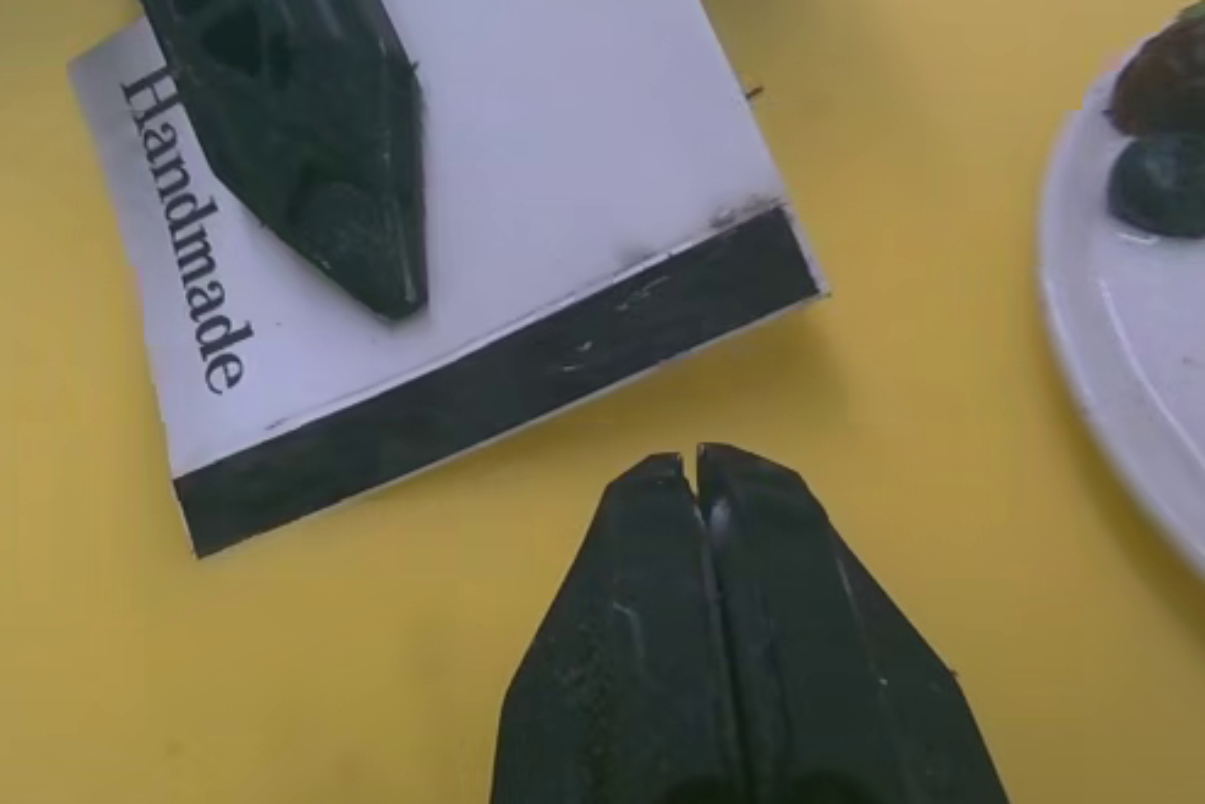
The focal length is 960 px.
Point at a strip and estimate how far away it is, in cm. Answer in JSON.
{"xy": [504, 384], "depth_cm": 11.4}
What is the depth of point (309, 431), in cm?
11.8
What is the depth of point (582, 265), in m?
0.112
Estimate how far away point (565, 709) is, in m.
0.064
